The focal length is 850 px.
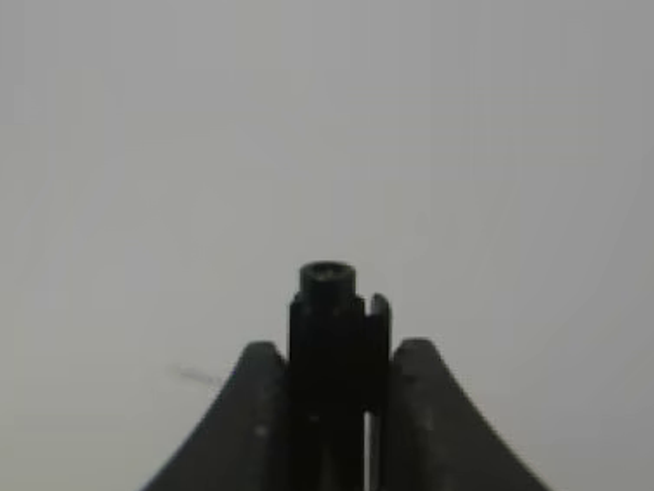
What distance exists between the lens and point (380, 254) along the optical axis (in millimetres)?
268

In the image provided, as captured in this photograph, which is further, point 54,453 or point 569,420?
point 54,453

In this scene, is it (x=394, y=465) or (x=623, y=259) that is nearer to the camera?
(x=394, y=465)

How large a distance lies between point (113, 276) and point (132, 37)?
0.292ft

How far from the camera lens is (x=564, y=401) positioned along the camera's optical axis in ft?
0.848

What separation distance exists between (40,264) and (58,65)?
0.081m

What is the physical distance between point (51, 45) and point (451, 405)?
0.789 feet

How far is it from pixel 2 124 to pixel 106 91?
50mm

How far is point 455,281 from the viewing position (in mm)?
261

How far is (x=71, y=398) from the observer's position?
1.138 ft

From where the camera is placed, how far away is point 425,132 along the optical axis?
0.253 m

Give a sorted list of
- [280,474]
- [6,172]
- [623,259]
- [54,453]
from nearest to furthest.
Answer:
[280,474] → [623,259] → [6,172] → [54,453]

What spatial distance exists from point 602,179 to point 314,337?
159 mm

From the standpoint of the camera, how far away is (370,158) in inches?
10.24

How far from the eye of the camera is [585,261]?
0.246 metres

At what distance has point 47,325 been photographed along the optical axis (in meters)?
0.341

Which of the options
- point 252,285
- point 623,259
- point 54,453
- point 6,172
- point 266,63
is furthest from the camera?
point 54,453

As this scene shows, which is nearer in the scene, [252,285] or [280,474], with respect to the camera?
[280,474]

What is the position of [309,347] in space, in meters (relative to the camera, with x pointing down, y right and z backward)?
(0.013, -0.002, -0.105)

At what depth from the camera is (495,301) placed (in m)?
0.258

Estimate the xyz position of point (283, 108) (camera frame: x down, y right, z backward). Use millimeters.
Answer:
(-43, -14, -267)

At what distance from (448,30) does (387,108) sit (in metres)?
0.029

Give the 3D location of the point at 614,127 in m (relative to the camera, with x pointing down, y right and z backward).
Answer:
(-0.033, 0.080, -0.235)
